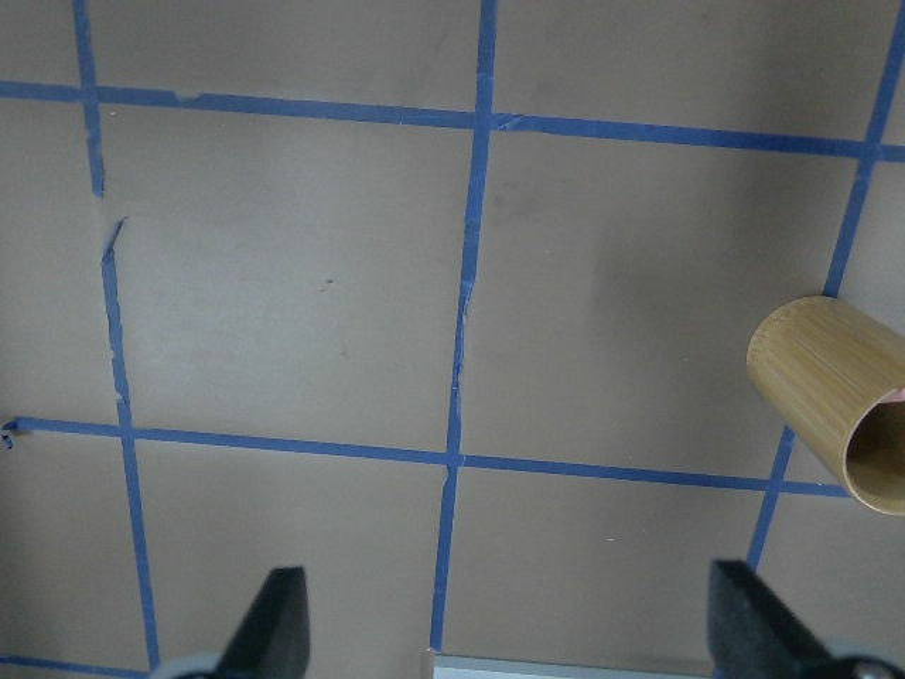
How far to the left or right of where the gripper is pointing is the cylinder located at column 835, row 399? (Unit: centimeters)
18.9 cm to the right
